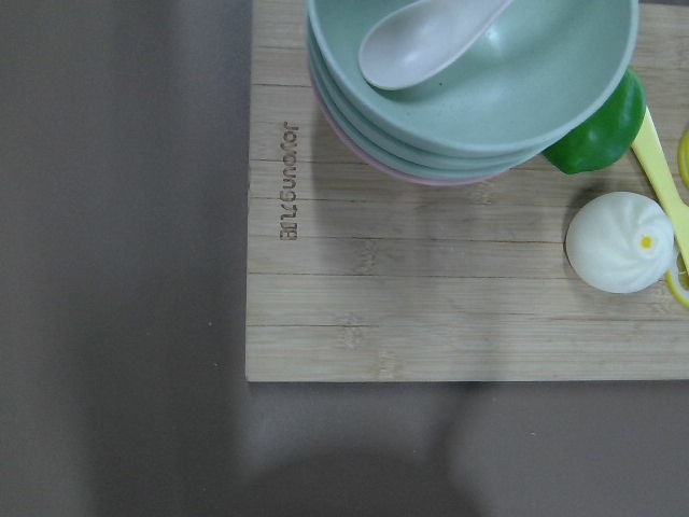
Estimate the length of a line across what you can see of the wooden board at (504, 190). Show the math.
Actual span: about 24.8 cm
Endpoints: (250, 190), (650, 190)
Apparent span = 650 - 250 = 400 px
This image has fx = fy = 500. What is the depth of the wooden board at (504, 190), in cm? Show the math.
Distance = focal length * actual span / apparent span = 500 * 24.8 / 400 = 31.0 cm
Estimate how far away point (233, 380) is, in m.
0.31
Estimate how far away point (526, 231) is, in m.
0.31
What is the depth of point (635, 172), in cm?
31.2
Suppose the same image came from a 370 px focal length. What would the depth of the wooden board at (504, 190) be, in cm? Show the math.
Distance = focal length * actual span / apparent span = 370 * 24.8 / 400 = 22.9 cm
